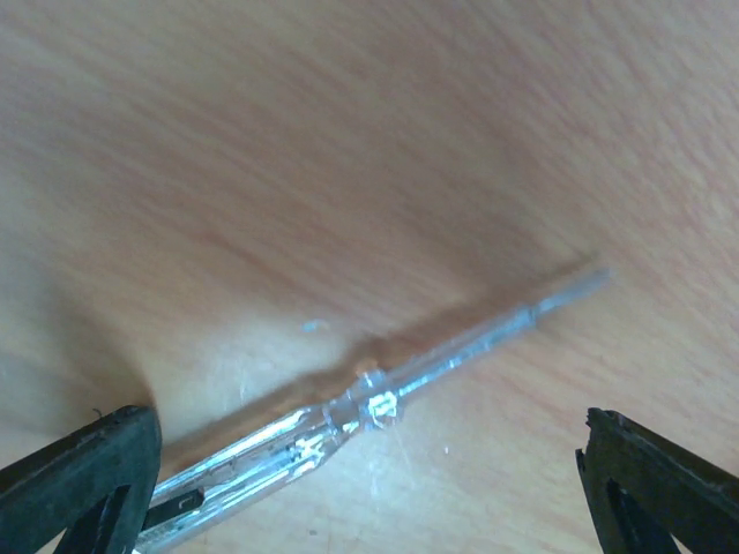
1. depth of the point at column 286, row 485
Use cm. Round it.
About 11 cm.
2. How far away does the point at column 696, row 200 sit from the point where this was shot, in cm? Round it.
About 11 cm.
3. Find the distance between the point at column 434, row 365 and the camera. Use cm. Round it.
About 11 cm.
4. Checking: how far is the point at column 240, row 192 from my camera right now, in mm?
About 86 mm.
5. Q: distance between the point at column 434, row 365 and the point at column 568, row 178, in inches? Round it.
About 2 in.
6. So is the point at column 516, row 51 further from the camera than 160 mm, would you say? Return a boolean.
False
